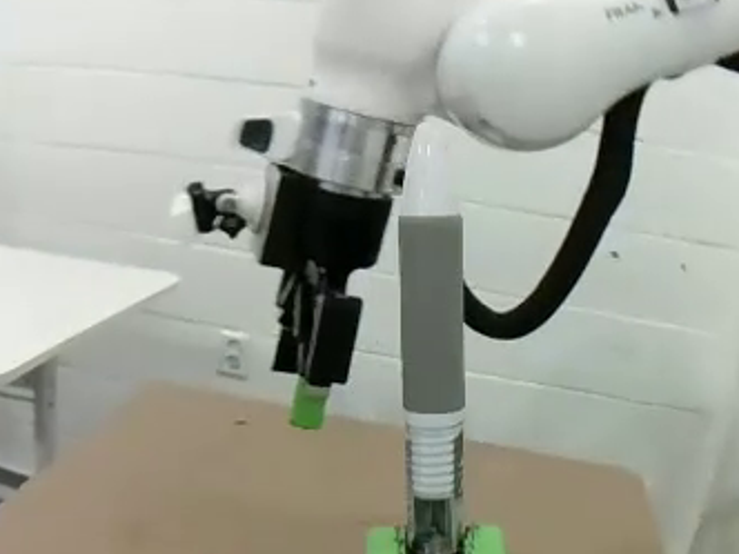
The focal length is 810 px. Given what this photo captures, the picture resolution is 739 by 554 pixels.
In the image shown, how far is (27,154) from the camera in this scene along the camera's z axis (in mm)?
1896

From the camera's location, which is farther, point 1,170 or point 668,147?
point 1,170

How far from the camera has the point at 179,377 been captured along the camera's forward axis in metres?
1.97

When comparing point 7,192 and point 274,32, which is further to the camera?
point 7,192

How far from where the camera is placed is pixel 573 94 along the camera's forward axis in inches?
16.93

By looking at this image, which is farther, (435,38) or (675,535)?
(675,535)

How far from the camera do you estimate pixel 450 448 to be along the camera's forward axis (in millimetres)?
120

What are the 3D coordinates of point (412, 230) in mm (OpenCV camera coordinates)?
(6, -7, 115)

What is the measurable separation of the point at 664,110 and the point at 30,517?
1.45 metres

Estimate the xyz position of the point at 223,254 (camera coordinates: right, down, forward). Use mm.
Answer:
(-339, -54, 1860)

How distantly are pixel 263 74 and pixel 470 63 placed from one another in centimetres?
137.9

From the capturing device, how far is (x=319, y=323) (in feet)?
1.68

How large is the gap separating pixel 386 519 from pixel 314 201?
321mm

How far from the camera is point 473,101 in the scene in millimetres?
448

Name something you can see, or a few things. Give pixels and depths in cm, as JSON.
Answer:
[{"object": "grey-capped pen", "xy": [430, 392], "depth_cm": 11.9}]

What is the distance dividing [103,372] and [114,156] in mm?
560

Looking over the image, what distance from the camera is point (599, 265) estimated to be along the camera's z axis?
1706 millimetres

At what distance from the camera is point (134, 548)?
1.985 ft
